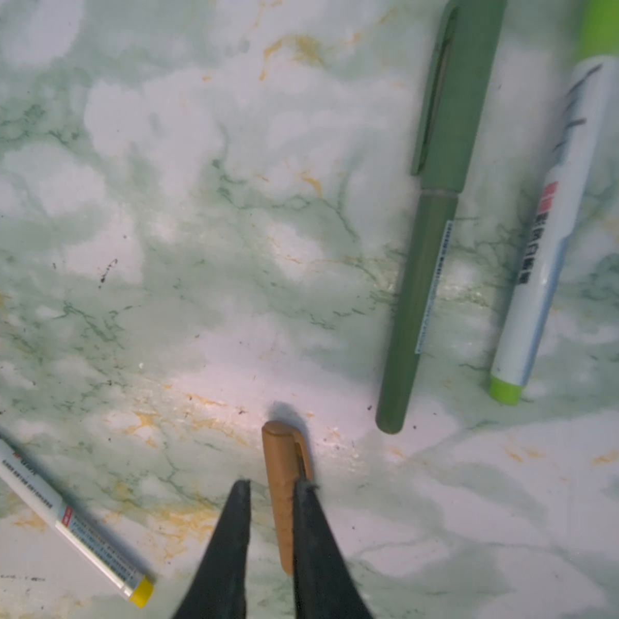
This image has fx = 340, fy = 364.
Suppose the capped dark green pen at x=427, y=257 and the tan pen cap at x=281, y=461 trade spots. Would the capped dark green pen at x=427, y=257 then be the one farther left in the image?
Yes.

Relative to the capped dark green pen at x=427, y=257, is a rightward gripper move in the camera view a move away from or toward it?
Toward.

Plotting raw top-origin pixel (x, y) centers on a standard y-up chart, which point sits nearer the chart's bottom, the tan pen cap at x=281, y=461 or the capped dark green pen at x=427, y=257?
The capped dark green pen.

